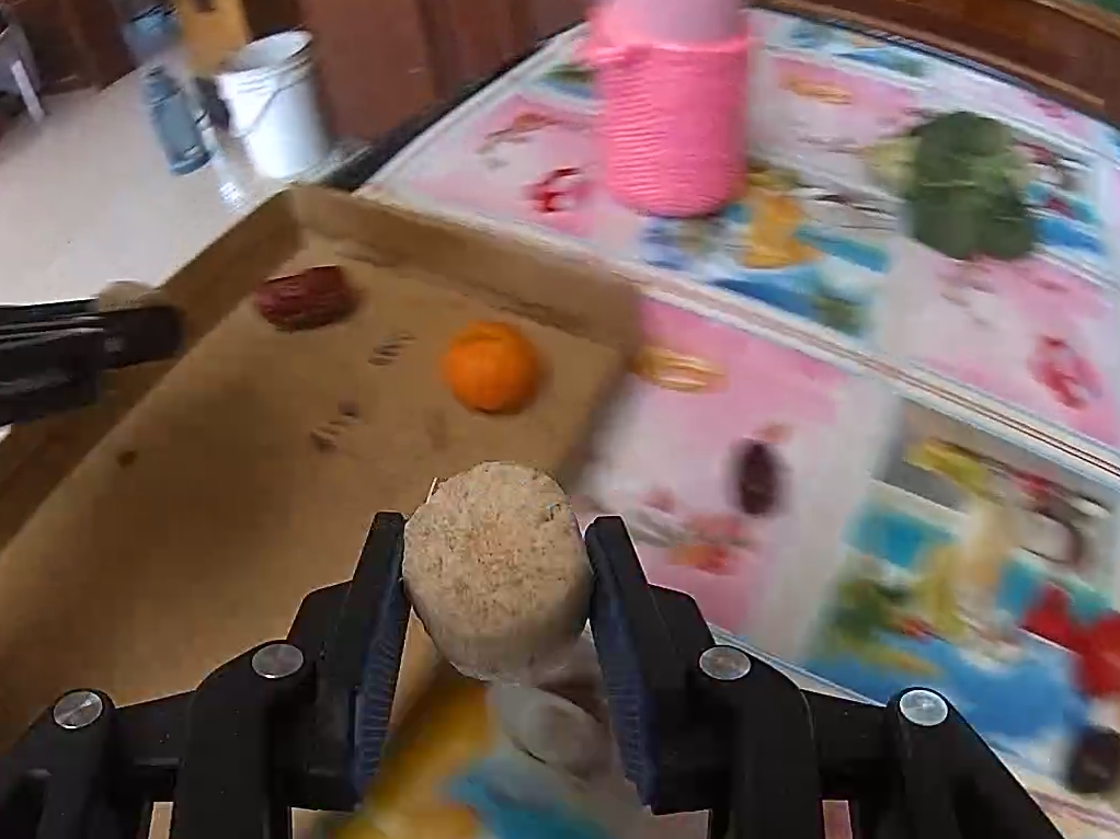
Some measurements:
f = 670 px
[request] Would the date have to shift right in the image to move horizontally toward the orange at pixel x=492, y=366?
[reply] Yes.
[request] If the date should be pushed toward the orange at pixel x=492, y=366, do the fingers go on its left or right side in the camera image?
[reply] Left.
[request] Splitting the image down the middle, would the left piece hold more or less of the tray at pixel x=65, y=566 than the right piece?
[reply] More.
